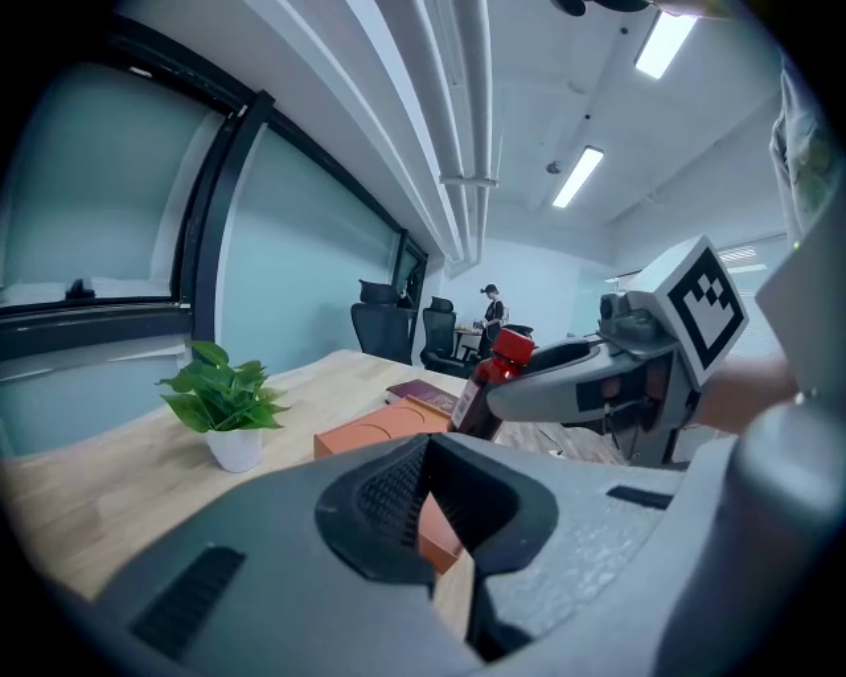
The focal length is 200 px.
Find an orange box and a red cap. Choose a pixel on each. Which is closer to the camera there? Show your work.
Orange box: at (406, 417), depth ≈ 39.3 cm
Red cap: at (516, 347), depth ≈ 14.6 cm
Depths: 14.6 < 39.3
Closer to the camera: red cap
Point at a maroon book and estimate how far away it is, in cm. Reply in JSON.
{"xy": [418, 389], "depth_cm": 59.8}
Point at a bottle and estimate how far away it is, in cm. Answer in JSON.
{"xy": [473, 419], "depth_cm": 14.7}
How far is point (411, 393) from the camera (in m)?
0.564
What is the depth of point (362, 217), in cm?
137.4
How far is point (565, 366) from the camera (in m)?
0.116
